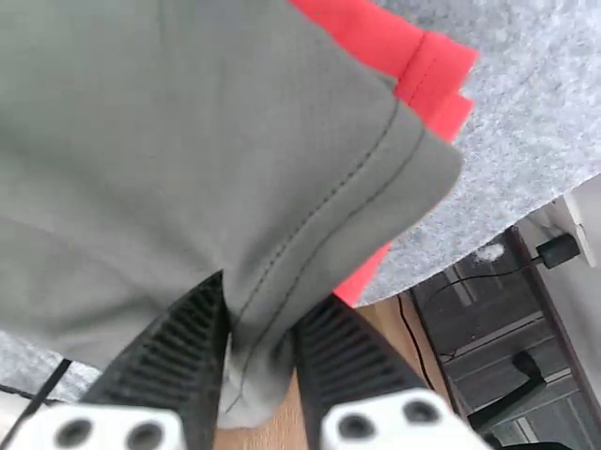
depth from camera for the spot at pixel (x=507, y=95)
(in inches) approximately 6.2in
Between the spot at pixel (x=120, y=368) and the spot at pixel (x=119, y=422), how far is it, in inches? approximately 0.6in
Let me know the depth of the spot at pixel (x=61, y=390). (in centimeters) approximately 24.4cm
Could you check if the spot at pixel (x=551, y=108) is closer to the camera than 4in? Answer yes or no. no
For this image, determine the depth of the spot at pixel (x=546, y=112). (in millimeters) approximately 161mm
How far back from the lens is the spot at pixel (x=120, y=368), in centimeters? approximately 8.6cm
